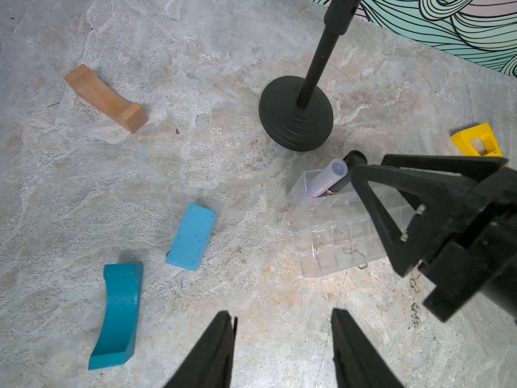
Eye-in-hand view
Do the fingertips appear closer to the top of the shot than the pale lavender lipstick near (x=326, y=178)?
No.
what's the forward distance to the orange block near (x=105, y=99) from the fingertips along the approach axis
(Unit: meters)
Roughly 0.202 m ahead of the tips.
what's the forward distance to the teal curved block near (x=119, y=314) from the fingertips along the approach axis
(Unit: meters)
Roughly 0.069 m ahead of the tips.
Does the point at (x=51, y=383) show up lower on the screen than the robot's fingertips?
Yes.
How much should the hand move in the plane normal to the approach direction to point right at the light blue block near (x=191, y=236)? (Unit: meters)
Move the gripper 0.088 m left and 0.039 m down.
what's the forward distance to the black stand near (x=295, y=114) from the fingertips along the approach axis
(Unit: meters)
Roughly 0.254 m ahead of the tips.
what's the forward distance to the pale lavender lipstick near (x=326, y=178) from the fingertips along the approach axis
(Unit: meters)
Roughly 0.134 m ahead of the tips.
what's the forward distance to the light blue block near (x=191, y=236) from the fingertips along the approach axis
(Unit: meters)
Roughly 0.111 m ahead of the tips.
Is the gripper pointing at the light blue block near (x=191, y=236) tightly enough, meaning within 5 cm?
No
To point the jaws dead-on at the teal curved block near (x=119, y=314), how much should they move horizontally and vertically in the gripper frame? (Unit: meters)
Move 0.149 m left and 0.090 m down.
